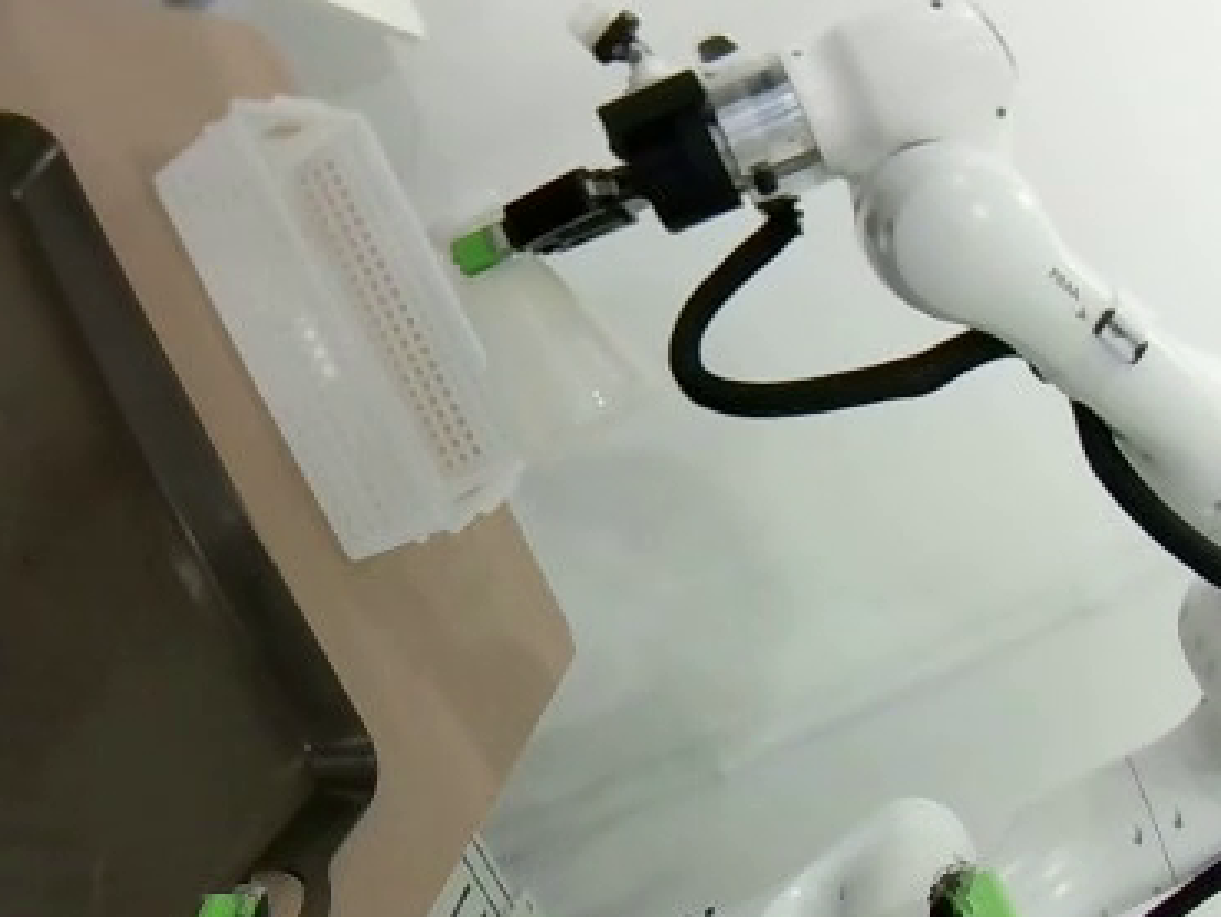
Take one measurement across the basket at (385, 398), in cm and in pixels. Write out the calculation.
True size ≈ 28.5 cm
Opposite edges: (235, 104), (456, 526)
Apparent size = √((456 - 235)² + (526 - 104)²) = 476 px
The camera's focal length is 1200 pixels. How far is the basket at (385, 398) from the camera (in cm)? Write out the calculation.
Depth = focal length × true size / apparent size = 1200 × 28.5 / 476 = 71.8 cm
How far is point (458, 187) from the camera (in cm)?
147.7
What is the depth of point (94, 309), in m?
0.551
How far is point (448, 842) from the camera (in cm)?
68.7
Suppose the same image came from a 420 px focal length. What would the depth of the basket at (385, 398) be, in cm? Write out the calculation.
Depth = focal length × true size / apparent size = 420 × 28.5 / 476 = 25.1 cm
